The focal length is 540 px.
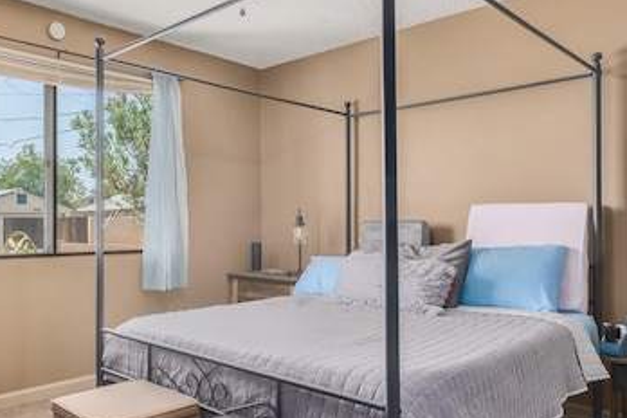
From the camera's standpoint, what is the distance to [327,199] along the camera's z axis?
4541 millimetres

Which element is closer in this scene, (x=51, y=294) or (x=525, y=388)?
(x=525, y=388)

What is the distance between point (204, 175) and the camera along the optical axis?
443 cm

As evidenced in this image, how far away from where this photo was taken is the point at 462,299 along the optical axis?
3218 mm

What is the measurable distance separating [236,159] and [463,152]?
185 centimetres

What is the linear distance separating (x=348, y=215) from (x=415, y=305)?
146 cm

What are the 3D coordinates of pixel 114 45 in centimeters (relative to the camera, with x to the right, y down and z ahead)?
(-145, -119, 382)

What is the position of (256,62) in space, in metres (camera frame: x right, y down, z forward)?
(-0.53, -1.30, 4.88)

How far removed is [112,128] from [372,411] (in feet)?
10.2

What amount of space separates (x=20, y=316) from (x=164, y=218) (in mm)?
1228

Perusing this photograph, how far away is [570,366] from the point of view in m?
2.69

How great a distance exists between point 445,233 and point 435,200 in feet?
0.78

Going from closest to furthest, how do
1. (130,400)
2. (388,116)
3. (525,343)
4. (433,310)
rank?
(388,116) → (130,400) → (525,343) → (433,310)

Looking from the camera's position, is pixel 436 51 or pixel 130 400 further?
pixel 436 51

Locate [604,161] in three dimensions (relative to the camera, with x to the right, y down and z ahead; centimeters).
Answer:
(158, -26, 344)

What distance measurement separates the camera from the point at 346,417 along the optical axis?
1725mm

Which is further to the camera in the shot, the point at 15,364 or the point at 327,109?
the point at 327,109

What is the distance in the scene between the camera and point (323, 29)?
4.12 m

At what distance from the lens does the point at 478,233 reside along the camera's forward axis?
3591 millimetres

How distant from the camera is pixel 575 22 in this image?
11.7 ft

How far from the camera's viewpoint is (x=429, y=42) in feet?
13.3

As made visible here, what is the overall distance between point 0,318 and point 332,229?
2.56 m

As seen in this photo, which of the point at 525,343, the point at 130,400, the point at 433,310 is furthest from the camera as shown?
the point at 433,310
